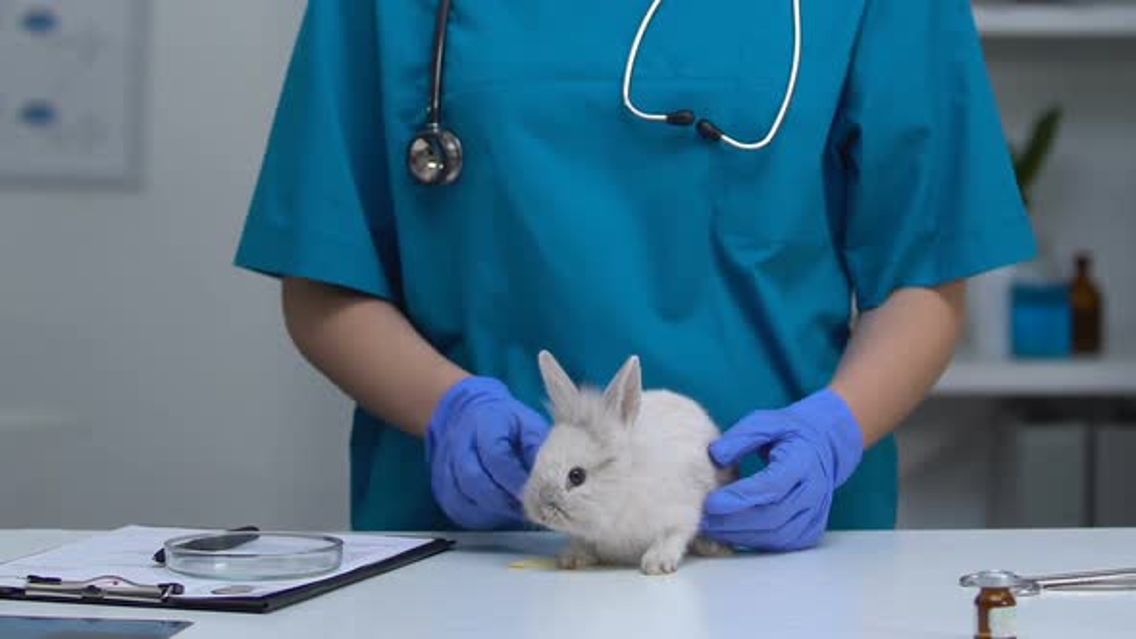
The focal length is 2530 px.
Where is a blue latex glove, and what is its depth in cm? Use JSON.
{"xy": [786, 476], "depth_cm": 158.1}
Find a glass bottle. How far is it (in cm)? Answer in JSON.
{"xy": [1086, 308], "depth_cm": 271.1}
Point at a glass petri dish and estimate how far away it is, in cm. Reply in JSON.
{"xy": [253, 555], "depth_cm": 149.8}
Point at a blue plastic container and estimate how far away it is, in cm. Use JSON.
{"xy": [1040, 320], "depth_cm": 268.0}
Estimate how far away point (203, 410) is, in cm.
279.6
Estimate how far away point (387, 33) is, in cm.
179.5
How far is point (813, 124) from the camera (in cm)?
178.5
